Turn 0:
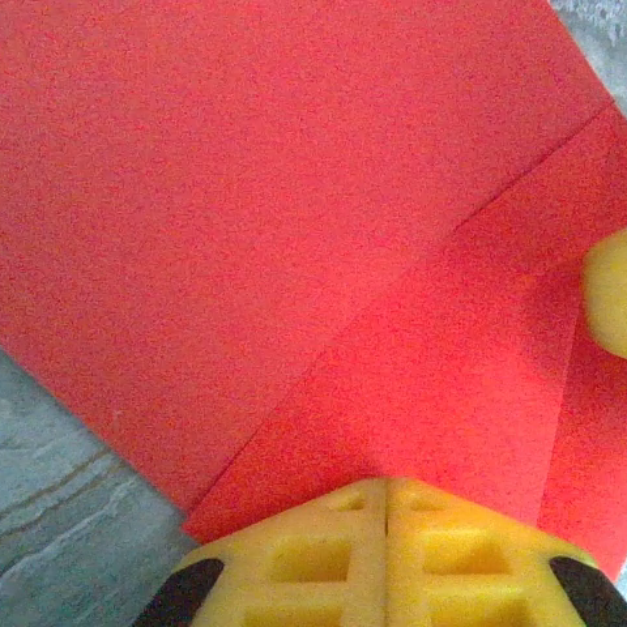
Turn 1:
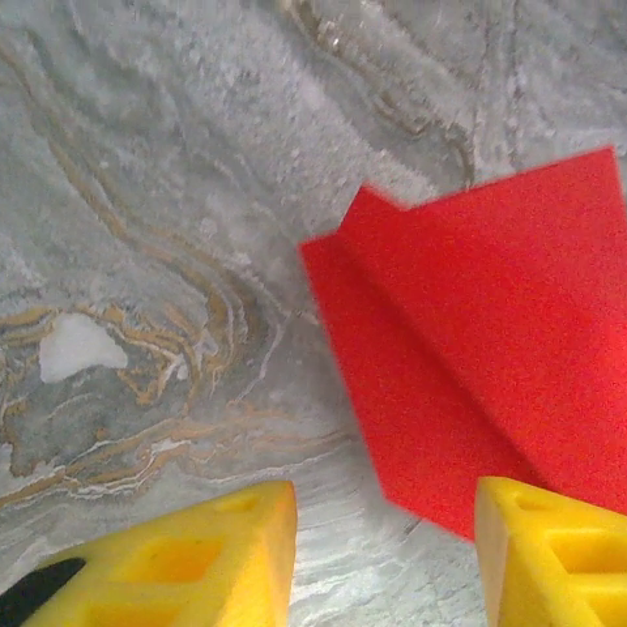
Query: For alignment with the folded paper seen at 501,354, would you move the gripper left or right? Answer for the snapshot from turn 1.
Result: The lateral correction needed for the folded paper seen at 501,354 is to the right.
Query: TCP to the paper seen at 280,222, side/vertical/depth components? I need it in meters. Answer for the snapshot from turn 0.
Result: To land the fingertips on the paper seen at 280,222, translate the gripper 0.016 m left, 0.050 m up and 0.008 m forward.
